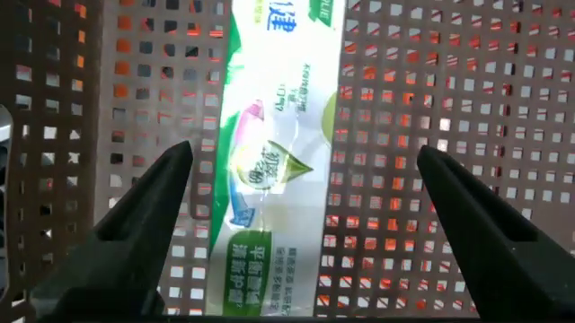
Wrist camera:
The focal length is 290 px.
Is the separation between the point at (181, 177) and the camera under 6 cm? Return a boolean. False
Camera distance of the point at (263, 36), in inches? About 3.6 in.
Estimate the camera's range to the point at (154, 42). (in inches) 5.5 in.
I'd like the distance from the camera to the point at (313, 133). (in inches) Maybe 3.7 in.
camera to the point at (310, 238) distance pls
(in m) Roughly 0.097 m from the viewpoint.
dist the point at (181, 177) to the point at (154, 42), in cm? Around 7.3 cm, point to point.
